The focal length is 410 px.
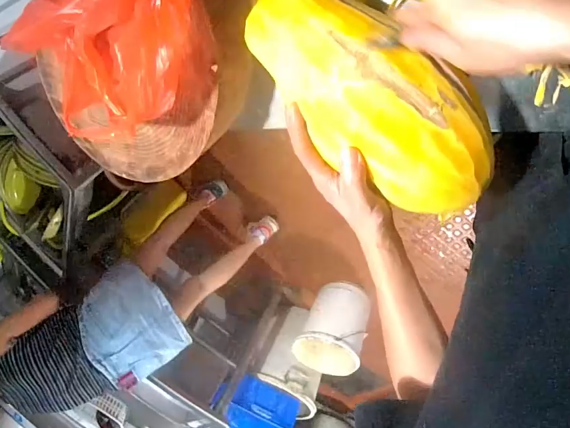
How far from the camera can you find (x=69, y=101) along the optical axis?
20.02 inches

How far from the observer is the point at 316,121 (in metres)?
0.39

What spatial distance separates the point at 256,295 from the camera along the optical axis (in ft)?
7.02

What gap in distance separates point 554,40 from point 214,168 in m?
1.90

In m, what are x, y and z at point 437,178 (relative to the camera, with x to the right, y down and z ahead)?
(0.145, -0.033, 0.373)

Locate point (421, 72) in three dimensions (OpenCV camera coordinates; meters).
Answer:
(0.123, -0.131, 0.346)

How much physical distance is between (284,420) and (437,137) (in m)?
1.78

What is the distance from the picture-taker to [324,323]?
184.9cm

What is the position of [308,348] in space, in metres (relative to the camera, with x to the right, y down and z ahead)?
(0.098, 0.690, 2.037)

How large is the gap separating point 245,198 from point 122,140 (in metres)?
1.35

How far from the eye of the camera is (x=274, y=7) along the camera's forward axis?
0.39m

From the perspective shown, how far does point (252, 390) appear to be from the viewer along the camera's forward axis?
183.2 cm

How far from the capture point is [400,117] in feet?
1.15

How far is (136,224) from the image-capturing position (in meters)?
1.96

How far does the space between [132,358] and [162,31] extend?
1163mm

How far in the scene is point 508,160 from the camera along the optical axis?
47.3cm
